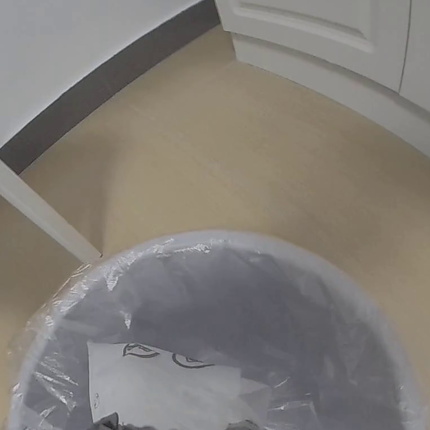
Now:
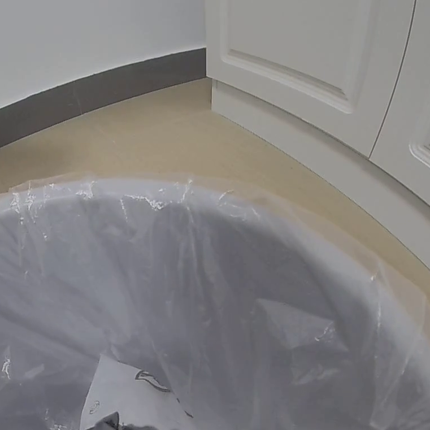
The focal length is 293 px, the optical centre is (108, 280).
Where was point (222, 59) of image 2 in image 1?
[235, 11]
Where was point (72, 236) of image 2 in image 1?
[164, 273]
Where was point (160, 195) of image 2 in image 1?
[217, 244]
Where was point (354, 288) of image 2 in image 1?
[340, 295]
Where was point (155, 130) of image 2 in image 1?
[188, 96]
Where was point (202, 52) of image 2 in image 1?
[210, 1]
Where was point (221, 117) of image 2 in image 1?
[248, 66]
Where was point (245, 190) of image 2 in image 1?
[287, 143]
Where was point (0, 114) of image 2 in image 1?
[40, 119]
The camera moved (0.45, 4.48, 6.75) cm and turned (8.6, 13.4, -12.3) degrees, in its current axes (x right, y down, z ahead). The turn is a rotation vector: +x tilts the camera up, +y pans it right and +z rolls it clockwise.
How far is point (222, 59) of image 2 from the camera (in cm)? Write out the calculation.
Match in image 1: (235, 11)
Lens distortion: too large to triangulate
Estimated depth ≈ 48.1 cm
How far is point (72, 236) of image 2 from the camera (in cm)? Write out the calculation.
Match in image 1: (164, 273)
Lens distortion: small
Corrected for the turn = (164, 273) rotated by (-8.6, -13.4, 12.3) degrees = (91, 322)
Parallax in y = 322 − 236 = 86 px
Pixels from centre = 322 − 280 = 42 px
Depth = (focal length × move down − pixels from centre × move ahead) / parallax = (293 × 4.48 − 42 × 6.75) / 86 = (1312.64 − 283.5) / 86 = 1029.14 / 86 = 12.0 cm
